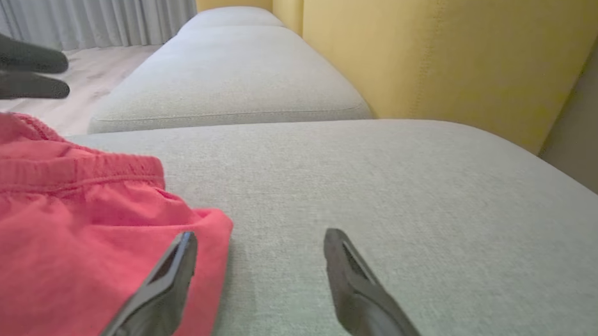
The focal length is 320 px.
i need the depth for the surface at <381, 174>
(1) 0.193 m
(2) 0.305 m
(2)
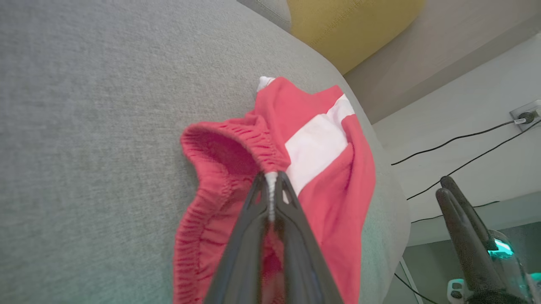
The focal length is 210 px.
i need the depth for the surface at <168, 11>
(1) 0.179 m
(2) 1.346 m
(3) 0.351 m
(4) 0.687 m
(1)
